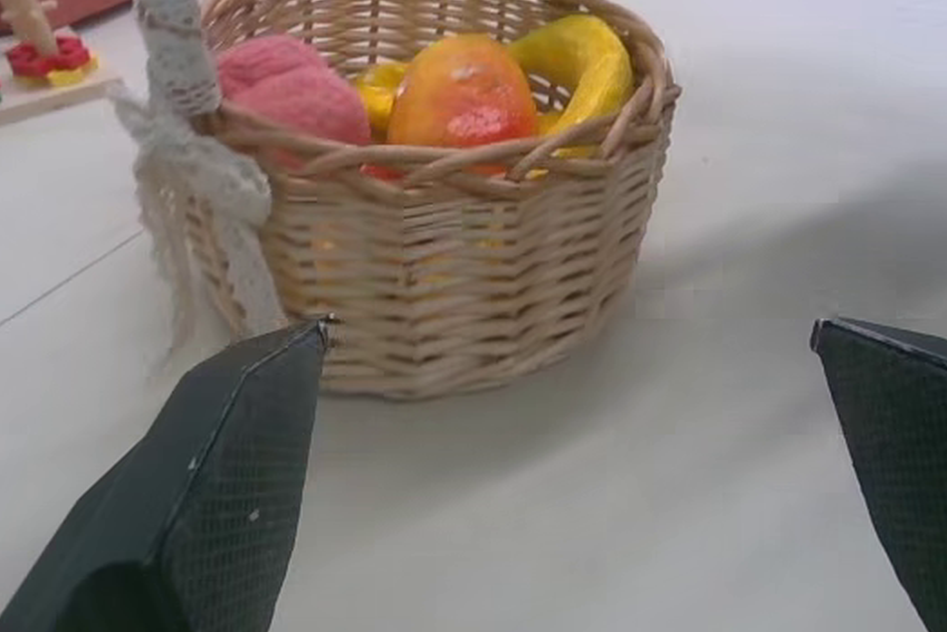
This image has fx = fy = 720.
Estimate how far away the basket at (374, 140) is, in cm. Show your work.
True span ≈ 15.7 cm
Endpoints: (170, 109), (657, 185)
Span in pixels = √((657 - 170)² + (185 - 109)²) = 493 px
Distance = focal length · true span / span in pixels = 720 · 15.7 / 493 = 22.9 cm
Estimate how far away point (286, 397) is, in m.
0.085
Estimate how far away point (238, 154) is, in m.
0.209
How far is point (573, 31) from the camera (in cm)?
31.6
